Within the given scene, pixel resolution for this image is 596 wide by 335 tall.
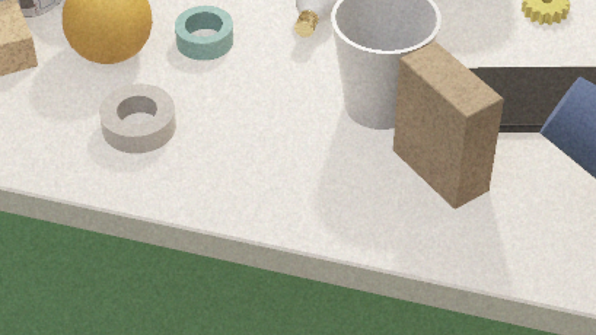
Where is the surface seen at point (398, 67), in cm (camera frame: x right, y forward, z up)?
(7.4, 95.2, 7.4)

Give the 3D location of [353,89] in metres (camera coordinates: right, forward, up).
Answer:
(0.042, 0.986, 0.060)

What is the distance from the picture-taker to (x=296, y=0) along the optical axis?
108.7 centimetres

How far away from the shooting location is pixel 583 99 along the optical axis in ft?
2.777

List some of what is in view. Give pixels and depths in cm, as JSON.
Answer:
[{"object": "box", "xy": [446, 124], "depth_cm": 91.0}]

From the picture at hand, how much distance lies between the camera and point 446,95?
0.898m

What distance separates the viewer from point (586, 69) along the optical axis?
1.047m

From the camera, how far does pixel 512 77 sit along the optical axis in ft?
3.413

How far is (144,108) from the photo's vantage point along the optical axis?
1022mm

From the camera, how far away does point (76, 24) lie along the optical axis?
3.354ft

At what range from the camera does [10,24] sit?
105.1 centimetres
